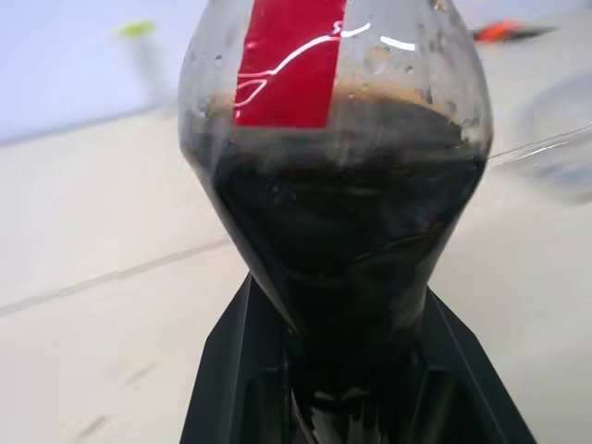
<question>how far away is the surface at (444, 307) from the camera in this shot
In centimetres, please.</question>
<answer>Roughly 7.3 cm.</answer>
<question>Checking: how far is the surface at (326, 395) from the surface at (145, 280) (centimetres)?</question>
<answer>Roughly 16.9 cm.</answer>
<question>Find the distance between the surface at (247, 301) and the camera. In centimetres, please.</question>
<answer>Roughly 7.2 cm.</answer>
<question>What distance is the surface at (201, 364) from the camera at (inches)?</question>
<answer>Roughly 2.5 in.</answer>
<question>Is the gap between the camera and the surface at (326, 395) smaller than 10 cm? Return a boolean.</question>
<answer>True</answer>
